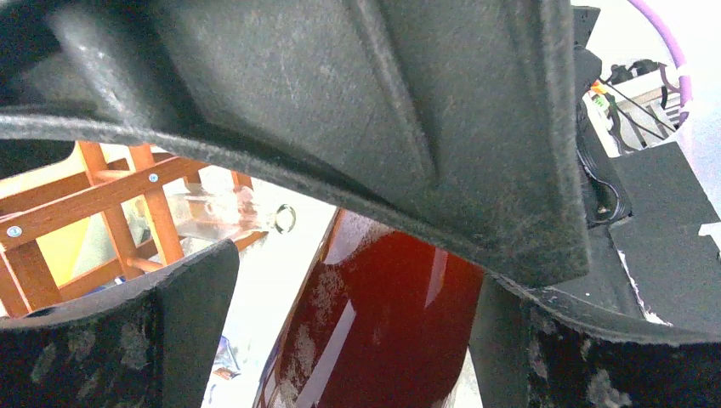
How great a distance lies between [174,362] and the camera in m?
0.10

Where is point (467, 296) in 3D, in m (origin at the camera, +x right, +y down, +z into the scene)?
(0.033, 0.028, 0.114)

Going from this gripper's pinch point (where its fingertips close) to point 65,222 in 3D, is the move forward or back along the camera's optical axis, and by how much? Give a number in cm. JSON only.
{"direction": "forward", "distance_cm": 12.6}

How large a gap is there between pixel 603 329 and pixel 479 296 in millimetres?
52

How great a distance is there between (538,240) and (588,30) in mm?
205

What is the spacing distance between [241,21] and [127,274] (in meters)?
0.46

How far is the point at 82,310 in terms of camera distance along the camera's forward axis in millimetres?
77

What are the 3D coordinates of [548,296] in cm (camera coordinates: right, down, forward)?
(4.7, 2.2, 9.1)

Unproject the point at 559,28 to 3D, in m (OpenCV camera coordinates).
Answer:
(0.026, -0.023, 0.048)

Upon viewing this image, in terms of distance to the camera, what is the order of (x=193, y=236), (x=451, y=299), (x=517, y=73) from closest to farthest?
(x=517, y=73)
(x=451, y=299)
(x=193, y=236)

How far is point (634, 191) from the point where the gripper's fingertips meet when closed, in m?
0.24

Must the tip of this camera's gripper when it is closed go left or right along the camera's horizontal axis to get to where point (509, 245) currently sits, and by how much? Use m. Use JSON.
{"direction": "right", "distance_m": 0.034}

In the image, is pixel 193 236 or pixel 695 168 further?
pixel 193 236

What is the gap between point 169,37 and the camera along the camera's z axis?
0.06m

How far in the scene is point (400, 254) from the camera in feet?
0.36

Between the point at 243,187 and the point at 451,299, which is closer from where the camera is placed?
the point at 451,299

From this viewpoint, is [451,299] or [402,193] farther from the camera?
[451,299]

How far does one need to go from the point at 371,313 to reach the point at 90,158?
405mm

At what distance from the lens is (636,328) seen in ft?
0.22

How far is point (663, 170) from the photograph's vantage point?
263 mm

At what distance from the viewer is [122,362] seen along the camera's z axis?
7.6 centimetres

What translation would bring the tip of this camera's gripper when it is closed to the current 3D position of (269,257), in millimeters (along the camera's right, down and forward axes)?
(-99, 42, 283)

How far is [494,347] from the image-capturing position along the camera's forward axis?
0.337ft

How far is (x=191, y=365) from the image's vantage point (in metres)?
0.11

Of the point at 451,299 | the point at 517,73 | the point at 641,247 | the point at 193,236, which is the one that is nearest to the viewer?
the point at 517,73

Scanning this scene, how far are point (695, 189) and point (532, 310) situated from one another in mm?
258
